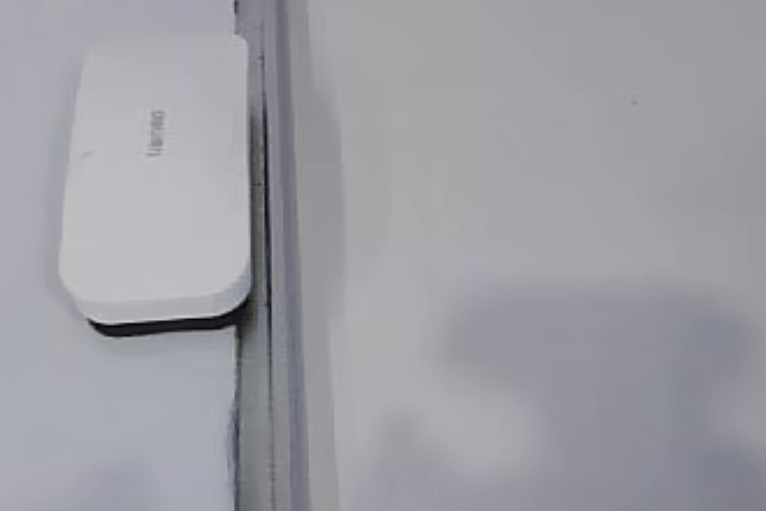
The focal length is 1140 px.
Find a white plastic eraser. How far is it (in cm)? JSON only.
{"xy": [159, 235], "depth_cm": 36.3}
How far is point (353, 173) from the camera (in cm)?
43.1
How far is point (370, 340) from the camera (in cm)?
38.5
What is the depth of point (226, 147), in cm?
38.2
